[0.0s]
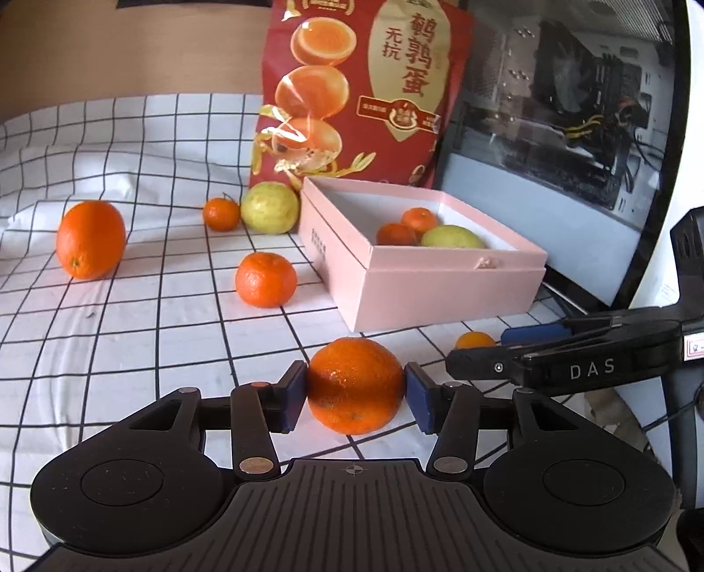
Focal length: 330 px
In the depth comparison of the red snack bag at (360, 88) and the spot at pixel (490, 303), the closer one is the spot at pixel (490, 303).
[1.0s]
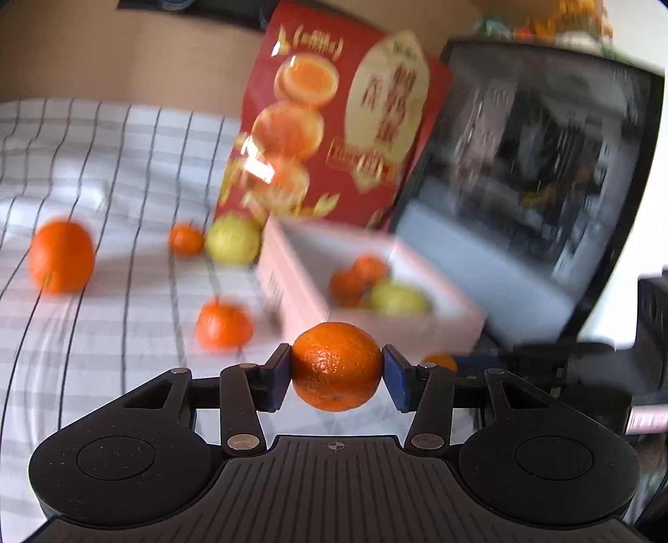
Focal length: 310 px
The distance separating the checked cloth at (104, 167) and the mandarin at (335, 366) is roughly 38.1 centimetres.
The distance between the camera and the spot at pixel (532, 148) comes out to 35.2 centimetres.
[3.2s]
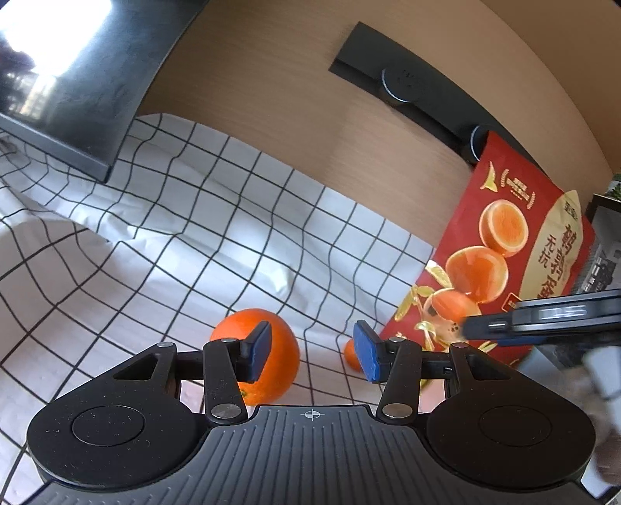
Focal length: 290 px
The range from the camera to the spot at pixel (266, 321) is 13.7 centimetres.
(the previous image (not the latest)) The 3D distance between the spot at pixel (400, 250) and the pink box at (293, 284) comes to 22.5 centimetres.
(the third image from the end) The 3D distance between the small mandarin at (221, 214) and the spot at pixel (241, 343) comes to 19.5 centimetres.
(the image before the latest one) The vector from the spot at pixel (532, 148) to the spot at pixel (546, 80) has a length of 11.6 centimetres.
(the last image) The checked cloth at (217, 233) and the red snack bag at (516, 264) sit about 38.0 centimetres from each other.
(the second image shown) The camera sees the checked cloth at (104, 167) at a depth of 29.8 centimetres.
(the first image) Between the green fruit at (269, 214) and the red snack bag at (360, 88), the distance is 19.0 centimetres.
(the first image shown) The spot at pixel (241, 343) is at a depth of 20.8 centimetres.
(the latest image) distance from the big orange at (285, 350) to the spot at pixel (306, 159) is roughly 25.2 centimetres
